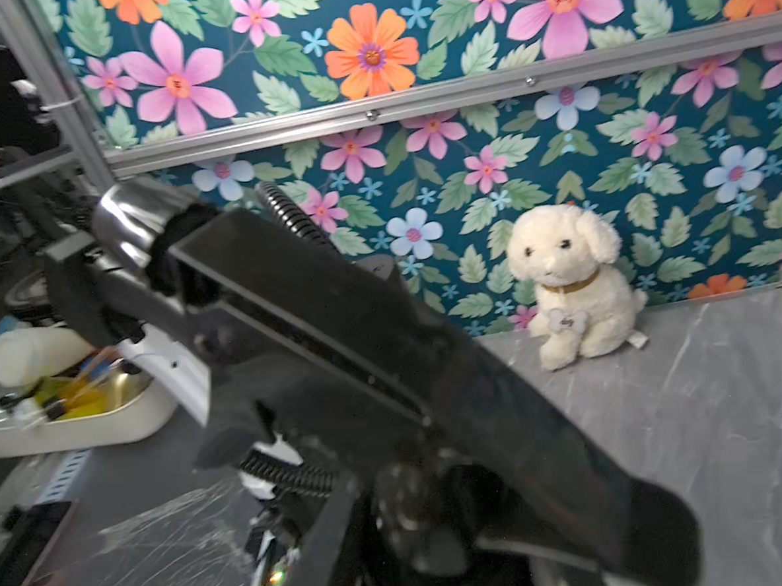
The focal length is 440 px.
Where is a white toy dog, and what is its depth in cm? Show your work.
Location: (565, 245)
Endpoints: (555, 205), (600, 355)
Apparent span = sqrt((600 - 555)^2 + (355 - 205)^2) = 157 px
Actual span ≈ 22.0 cm
Distance = focal length * actual span / apparent span = 440 * 22.0 / 157 = 61.7 cm
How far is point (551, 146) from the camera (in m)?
0.639
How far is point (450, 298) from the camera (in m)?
0.766
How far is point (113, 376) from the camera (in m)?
0.690
